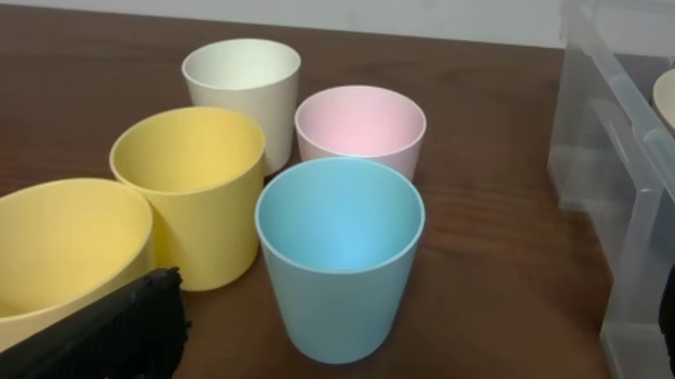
Which 3D move takes the yellow cup seen at (185, 154) to the container seen at (664, 43), stated as camera left/right, up/down and forward/back distances?
(A) right: 32.5cm, up: 7.8cm and forward: 8.1cm
(B) left: 32.5cm, up: 7.8cm and forward: 8.1cm
(C) left: 32.5cm, down: 7.8cm and forward: 8.1cm
(D) right: 32.5cm, down: 7.8cm and forward: 8.1cm
(A) right: 32.5cm, up: 7.8cm and forward: 8.1cm
Judging by the camera view, is the blue cup seen at (339, 207) farther away than 43cm from the gripper's fingertips, straight-line?
(A) Yes
(B) No
(B) No
To reach the container seen at (664, 43), does the pink cup seen at (356, 120) need to go left or right, judging by the image?
(A) left
(B) right
(B) right
On the screen, to get to the pink cup seen at (356, 120), which vertical direction does the blue cup seen at (339, 207) need to take?
(A) up
(B) down
(A) up
